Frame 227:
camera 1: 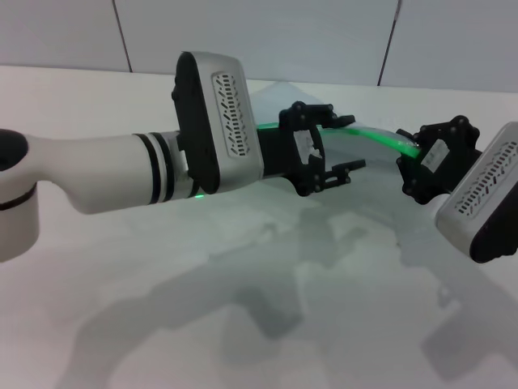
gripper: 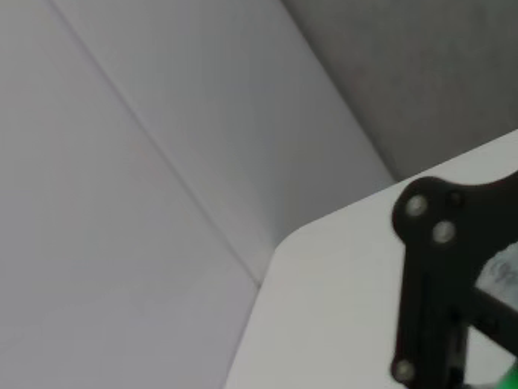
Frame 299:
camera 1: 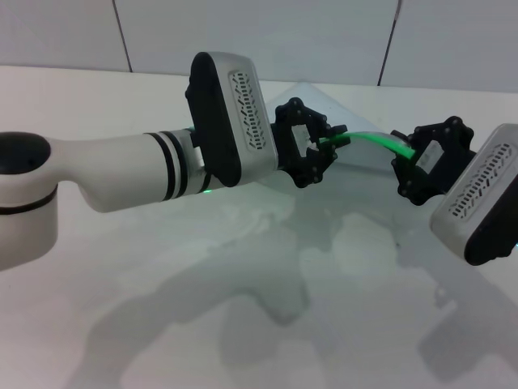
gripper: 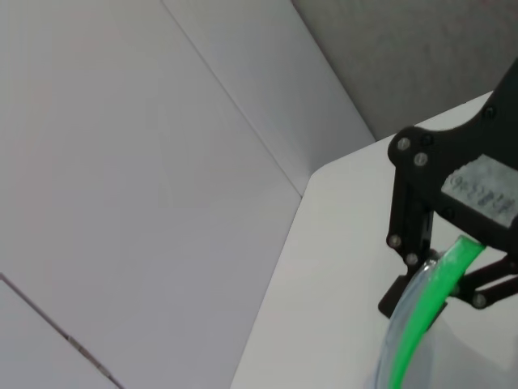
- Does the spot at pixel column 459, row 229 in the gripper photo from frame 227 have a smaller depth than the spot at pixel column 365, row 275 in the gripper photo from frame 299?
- yes
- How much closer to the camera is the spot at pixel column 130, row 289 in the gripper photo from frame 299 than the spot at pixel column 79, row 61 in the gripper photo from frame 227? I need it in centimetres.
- 20.7 centimeters
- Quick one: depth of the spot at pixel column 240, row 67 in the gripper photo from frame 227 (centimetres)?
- 83.9 centimeters
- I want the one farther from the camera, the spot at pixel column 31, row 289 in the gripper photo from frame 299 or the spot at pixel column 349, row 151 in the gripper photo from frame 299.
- the spot at pixel column 349, row 151 in the gripper photo from frame 299
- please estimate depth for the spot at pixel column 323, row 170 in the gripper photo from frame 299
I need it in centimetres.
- 75.0 centimeters
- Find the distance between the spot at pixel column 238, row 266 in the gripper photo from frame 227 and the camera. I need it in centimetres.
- 71.2 centimeters
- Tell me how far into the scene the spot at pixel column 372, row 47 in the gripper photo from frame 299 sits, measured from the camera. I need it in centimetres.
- 88.1 centimeters
